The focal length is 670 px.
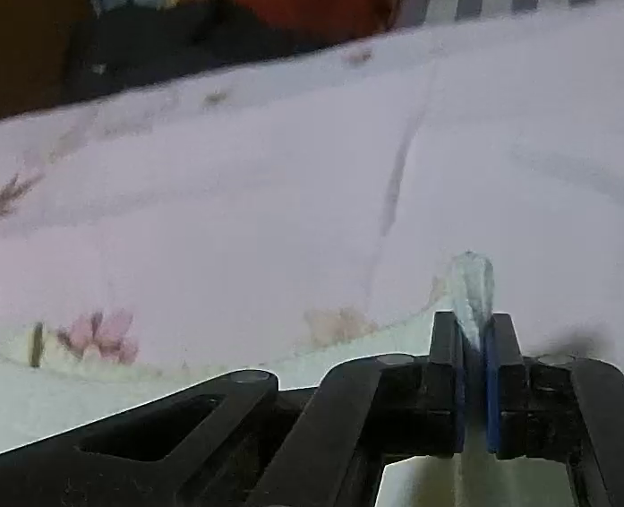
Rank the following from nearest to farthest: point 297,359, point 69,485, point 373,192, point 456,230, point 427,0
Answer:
point 69,485 → point 297,359 → point 456,230 → point 373,192 → point 427,0

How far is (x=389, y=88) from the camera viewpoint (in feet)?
1.23

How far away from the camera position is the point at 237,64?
1049mm

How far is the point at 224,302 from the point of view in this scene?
0.987ft

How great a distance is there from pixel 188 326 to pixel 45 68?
231.7cm

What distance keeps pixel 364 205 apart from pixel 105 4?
6.101 ft

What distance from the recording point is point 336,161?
0.34 metres

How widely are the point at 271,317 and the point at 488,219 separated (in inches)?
3.93

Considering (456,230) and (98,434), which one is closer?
(98,434)

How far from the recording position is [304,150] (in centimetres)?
36.1

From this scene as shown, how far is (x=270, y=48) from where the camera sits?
3.458 ft

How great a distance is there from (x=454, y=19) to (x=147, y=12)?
572 millimetres

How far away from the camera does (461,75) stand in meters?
0.36

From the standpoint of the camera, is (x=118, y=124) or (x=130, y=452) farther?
(x=118, y=124)

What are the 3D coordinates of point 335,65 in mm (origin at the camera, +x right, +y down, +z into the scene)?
(14, -127, 445)

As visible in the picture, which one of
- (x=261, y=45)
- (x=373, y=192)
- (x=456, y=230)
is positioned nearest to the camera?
(x=456, y=230)

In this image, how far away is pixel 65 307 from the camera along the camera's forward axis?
0.34m

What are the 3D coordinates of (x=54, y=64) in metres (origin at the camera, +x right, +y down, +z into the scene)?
(-0.976, -0.647, 2.267)

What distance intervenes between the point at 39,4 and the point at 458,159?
2245 mm

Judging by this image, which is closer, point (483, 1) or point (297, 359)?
point (297, 359)

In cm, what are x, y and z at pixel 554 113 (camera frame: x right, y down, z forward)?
(11.6, -6.7, 30.2)

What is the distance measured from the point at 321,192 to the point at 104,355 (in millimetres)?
133

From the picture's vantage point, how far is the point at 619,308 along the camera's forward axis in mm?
216
